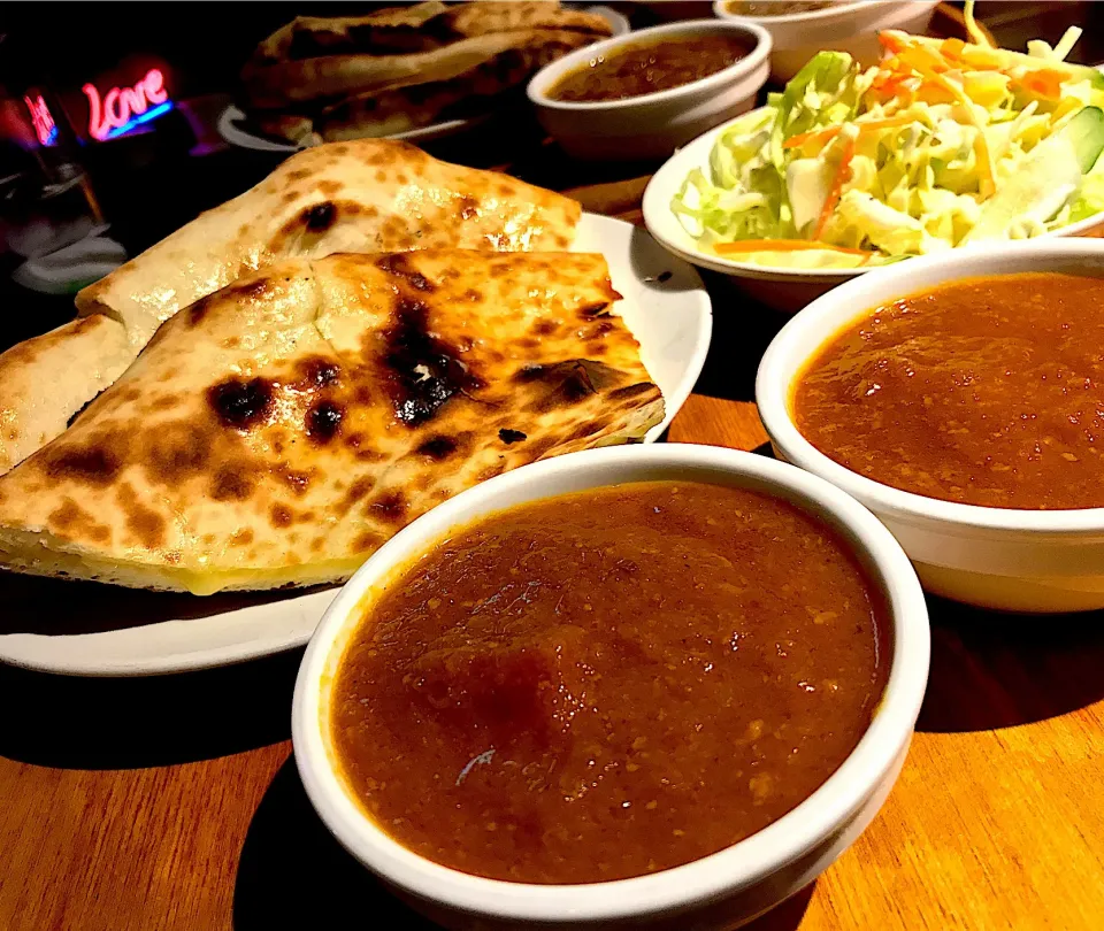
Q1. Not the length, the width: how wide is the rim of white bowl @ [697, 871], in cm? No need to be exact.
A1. ~14cm

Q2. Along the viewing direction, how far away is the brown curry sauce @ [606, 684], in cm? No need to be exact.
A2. ~32cm

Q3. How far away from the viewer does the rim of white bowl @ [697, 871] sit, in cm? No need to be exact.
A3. ~29cm

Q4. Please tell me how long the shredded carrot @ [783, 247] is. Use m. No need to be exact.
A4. ~0.05m

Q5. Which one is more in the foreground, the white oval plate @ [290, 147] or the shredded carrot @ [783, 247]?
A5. the shredded carrot

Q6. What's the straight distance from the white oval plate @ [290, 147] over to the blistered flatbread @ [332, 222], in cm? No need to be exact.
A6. ~18cm

